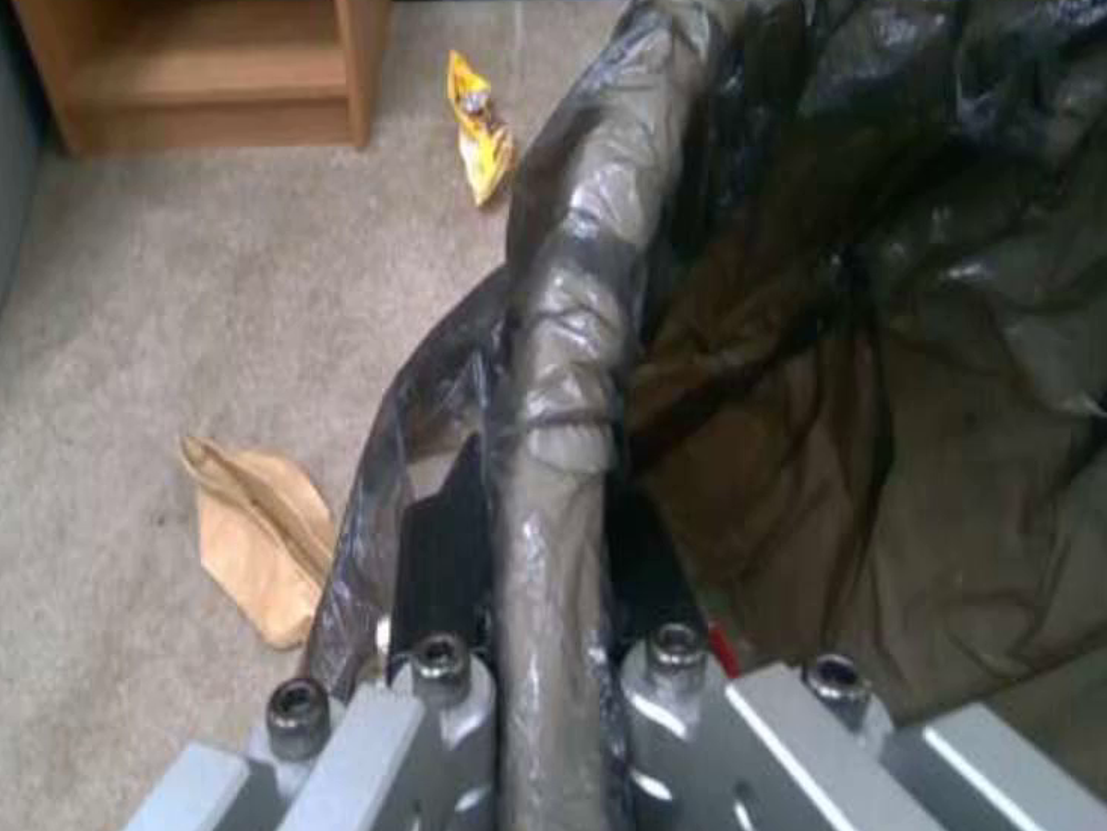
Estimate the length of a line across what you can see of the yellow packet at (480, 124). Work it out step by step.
Actual span ≈ 16.4 cm
Edges: (463, 57), (497, 187)
Span in the image = sqrt((497 - 463)^2 + (187 - 57)^2) = 134 px
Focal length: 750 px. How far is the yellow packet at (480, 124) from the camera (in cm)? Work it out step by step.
Depth = focal length * actual span / span in the image = 750 * 16.4 / 134 = 91.8 cm
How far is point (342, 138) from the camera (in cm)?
93.5
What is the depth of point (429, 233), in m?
0.84
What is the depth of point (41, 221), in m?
0.88
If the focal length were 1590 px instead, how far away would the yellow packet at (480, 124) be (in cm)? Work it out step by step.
Depth = focal length * actual span / span in the image = 1590 * 16.4 / 134 = 194.6 cm
